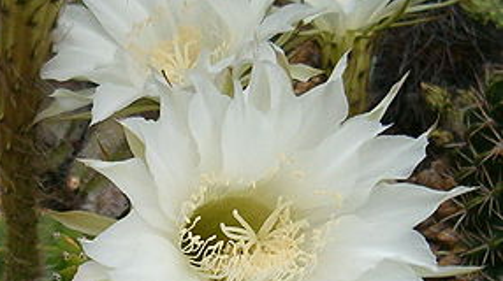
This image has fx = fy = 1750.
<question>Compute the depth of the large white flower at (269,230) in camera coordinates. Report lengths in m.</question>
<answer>0.453m</answer>
